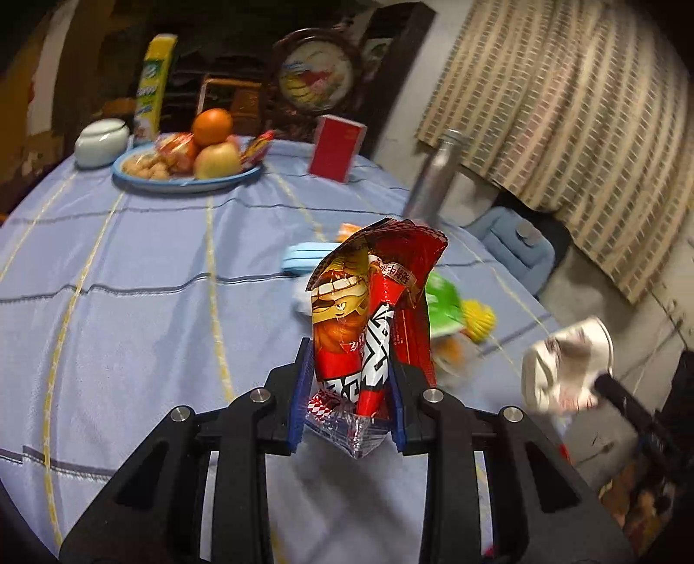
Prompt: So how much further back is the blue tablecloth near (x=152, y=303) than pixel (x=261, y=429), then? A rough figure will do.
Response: About 13cm.

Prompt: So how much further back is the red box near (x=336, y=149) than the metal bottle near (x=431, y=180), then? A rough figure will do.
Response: About 7cm.

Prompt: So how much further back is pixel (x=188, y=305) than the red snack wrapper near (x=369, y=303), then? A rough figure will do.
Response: About 9cm.

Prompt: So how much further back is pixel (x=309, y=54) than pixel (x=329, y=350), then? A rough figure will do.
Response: About 35cm.

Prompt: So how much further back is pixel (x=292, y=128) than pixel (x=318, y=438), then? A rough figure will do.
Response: About 42cm.

